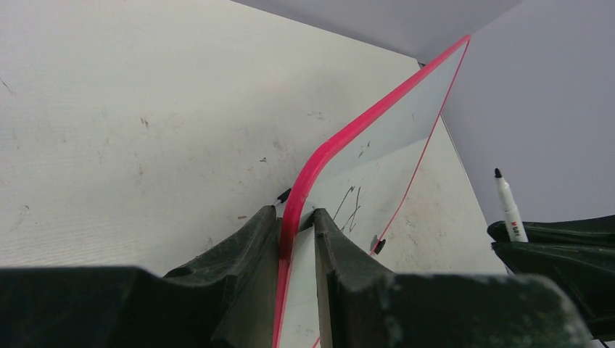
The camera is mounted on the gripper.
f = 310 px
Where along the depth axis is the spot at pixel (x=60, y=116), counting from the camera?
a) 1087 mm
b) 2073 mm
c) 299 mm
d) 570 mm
c
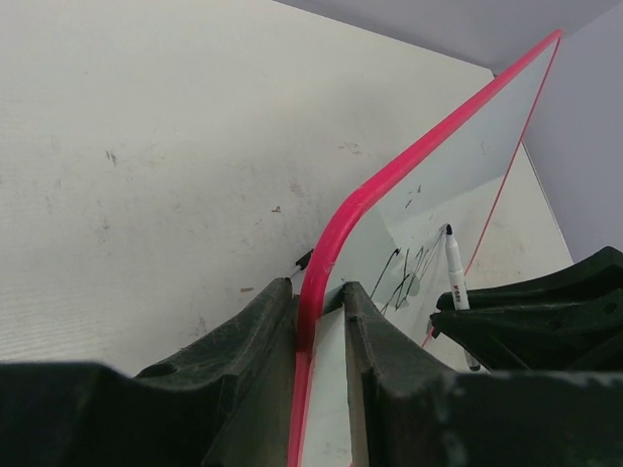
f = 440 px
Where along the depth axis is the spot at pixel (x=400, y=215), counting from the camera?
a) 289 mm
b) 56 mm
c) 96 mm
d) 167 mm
d
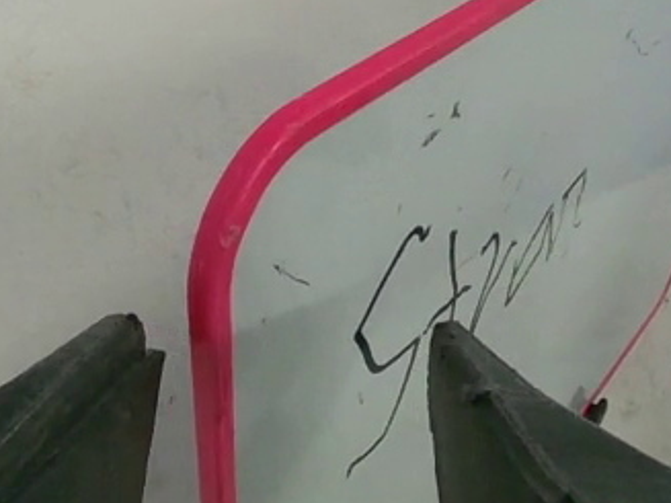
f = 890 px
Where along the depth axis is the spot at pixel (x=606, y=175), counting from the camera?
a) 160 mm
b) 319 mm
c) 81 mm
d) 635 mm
b
